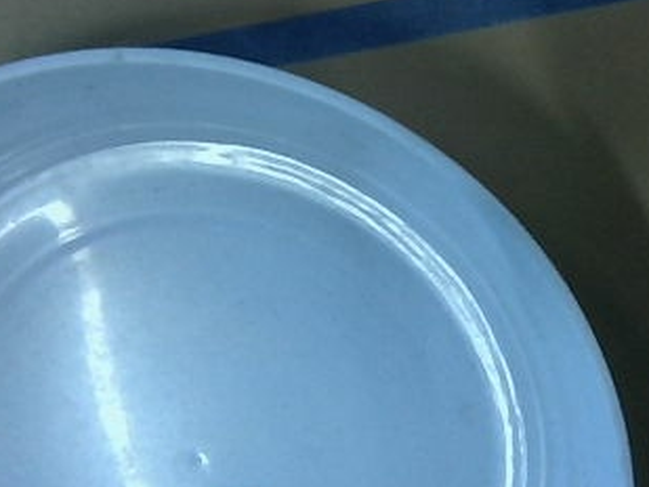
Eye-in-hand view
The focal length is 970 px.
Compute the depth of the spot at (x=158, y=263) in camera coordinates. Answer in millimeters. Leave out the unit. 227
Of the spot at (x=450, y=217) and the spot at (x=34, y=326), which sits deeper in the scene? spot at (x=34, y=326)
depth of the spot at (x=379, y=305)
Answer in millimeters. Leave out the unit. 220
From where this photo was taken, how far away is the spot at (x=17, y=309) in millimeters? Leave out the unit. 236
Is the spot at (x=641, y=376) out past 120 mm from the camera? Yes.
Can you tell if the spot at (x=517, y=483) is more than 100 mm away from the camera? Yes.
